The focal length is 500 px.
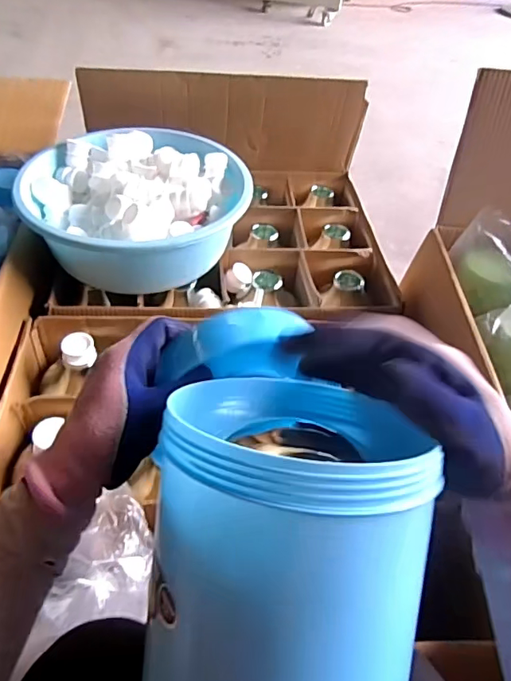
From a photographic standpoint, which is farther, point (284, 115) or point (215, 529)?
point (284, 115)

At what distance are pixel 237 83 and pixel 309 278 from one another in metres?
0.427

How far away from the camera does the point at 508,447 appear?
270 millimetres

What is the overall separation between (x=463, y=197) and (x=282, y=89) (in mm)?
409

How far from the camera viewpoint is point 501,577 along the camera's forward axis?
30.8cm

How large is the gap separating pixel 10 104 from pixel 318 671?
43.89 inches

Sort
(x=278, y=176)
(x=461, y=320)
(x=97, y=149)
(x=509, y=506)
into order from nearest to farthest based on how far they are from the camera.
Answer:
(x=509, y=506) < (x=461, y=320) < (x=97, y=149) < (x=278, y=176)

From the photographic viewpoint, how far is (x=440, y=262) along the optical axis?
807mm

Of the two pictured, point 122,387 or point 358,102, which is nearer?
point 122,387

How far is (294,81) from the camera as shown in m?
0.950

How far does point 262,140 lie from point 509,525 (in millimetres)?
927

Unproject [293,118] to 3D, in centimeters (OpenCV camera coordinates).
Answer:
(7.8, -46.5, 101.1)

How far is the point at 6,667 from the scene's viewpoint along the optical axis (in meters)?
0.312

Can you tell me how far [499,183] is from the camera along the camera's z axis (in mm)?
826

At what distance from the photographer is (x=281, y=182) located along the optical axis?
3.659 feet

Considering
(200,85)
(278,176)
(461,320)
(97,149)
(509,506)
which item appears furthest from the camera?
(278,176)

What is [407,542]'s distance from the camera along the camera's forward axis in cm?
25.7

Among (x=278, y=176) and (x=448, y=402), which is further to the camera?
(x=278, y=176)

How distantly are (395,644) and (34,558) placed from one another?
0.679ft

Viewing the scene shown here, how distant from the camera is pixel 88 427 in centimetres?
30.1

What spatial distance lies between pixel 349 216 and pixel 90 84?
0.576 meters

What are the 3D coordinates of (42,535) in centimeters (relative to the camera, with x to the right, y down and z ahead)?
(-12.6, 11.4, 29.8)

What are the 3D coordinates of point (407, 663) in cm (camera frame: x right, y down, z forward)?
(8.0, 17.1, 27.9)
